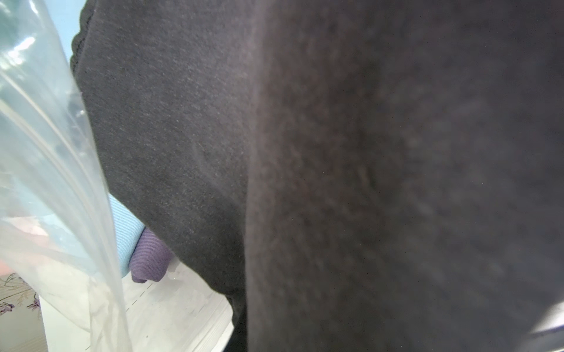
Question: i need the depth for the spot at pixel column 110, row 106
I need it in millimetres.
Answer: Looks like 95 millimetres.

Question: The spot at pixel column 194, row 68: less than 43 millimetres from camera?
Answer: no

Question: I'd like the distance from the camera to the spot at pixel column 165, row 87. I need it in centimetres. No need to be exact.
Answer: Close to 8 centimetres.

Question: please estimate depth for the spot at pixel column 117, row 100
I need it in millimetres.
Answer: It's about 93 millimetres away.

